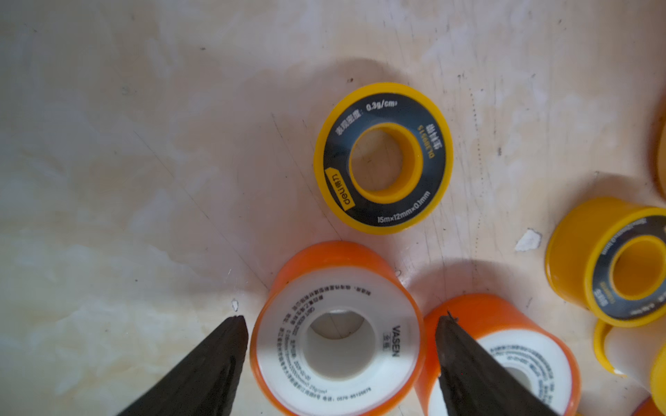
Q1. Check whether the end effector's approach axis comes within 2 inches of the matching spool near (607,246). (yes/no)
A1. No

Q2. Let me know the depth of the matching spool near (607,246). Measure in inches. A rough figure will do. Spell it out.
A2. Four inches

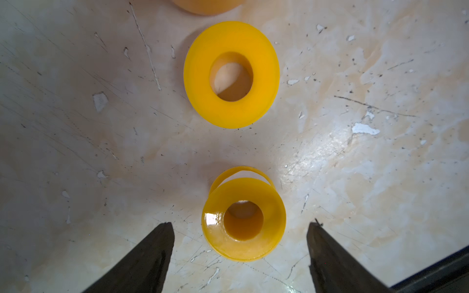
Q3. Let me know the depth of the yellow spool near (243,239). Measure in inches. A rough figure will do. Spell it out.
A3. Four inches

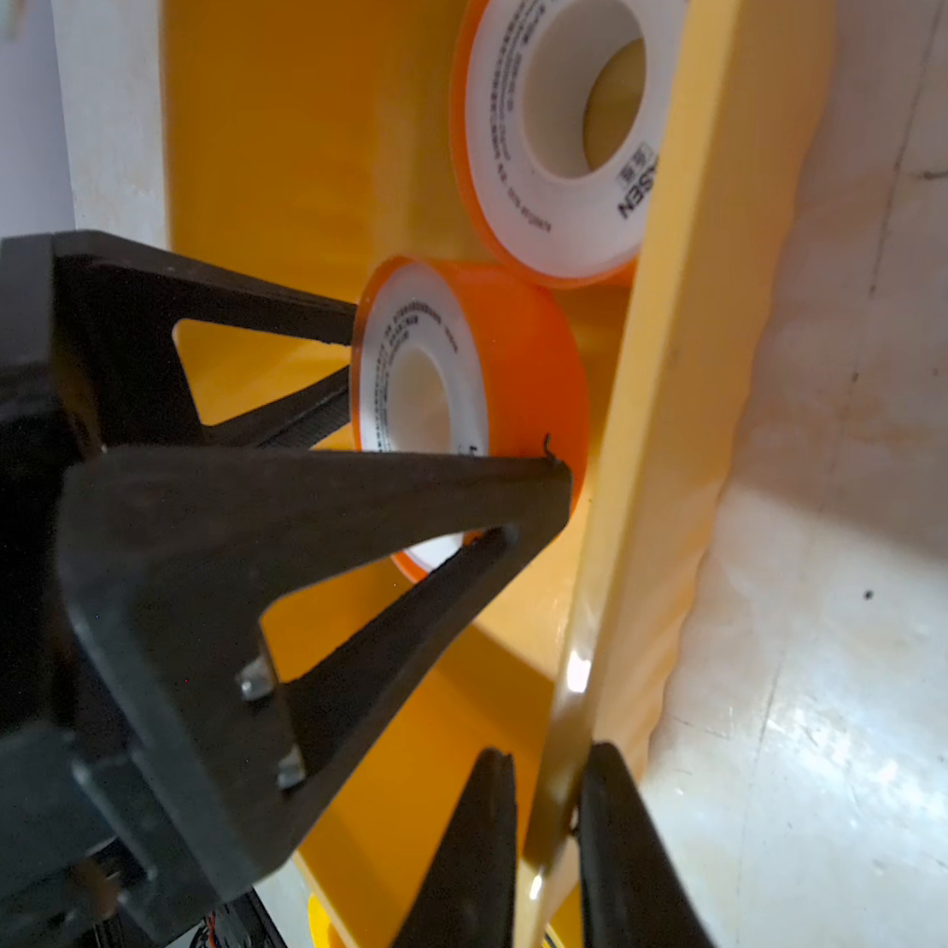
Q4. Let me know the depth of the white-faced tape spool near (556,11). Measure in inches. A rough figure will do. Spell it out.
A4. Five inches

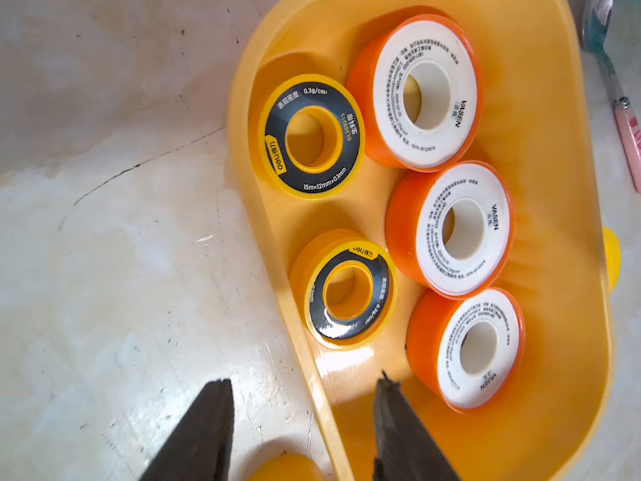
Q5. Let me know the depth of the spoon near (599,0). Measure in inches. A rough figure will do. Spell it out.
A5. Ten inches

